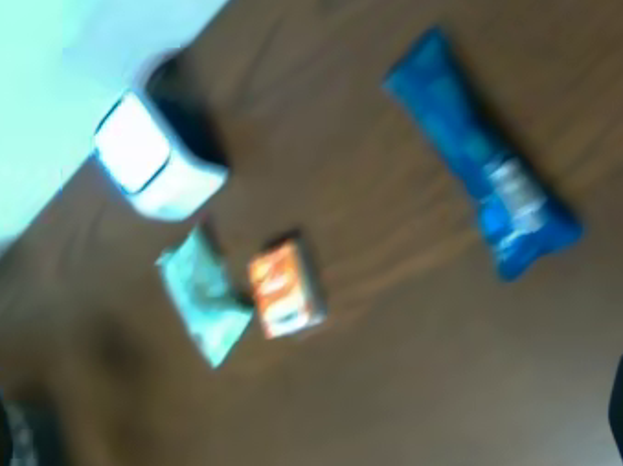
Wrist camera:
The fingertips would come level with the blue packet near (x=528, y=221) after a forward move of 11.2 inches.
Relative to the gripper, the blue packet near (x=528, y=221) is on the right.
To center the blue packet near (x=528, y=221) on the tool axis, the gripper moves 6.1 inches to the right and 4.2 inches down.
